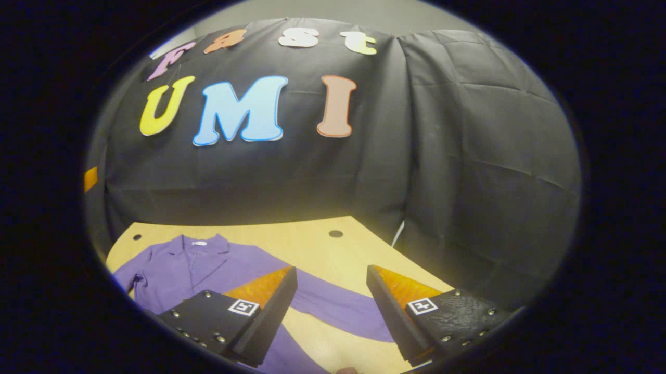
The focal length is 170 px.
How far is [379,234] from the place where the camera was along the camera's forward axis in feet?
2.56

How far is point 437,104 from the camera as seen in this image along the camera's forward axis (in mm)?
523

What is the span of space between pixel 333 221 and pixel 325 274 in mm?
340

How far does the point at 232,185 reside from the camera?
54.4 centimetres

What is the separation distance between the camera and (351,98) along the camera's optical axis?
2.002 ft

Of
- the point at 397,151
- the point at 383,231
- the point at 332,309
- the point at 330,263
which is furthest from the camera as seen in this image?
the point at 383,231

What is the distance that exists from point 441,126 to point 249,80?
796mm

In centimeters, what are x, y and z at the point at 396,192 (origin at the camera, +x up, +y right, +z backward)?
(-0.8, 28.5, -73.2)

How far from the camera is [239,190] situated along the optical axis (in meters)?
0.56

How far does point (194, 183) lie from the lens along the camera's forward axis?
481 mm

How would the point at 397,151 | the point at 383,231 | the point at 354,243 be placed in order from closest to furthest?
the point at 354,243, the point at 397,151, the point at 383,231

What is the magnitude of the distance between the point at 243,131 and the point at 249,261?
1.561 feet

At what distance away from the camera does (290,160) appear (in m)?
0.60

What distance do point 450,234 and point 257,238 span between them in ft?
2.48

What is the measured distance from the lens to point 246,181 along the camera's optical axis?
1.836 feet

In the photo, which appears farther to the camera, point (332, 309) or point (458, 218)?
point (458, 218)

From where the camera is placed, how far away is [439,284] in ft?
1.04

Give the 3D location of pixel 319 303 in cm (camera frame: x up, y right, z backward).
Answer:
(-26.9, -3.0, -27.8)

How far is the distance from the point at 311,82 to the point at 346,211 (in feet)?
2.16

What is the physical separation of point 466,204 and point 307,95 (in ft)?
2.54

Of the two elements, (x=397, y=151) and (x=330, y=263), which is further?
(x=397, y=151)

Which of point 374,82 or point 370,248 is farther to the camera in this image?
point 374,82

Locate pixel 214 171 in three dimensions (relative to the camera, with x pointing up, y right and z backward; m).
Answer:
(0.084, -0.443, -0.502)
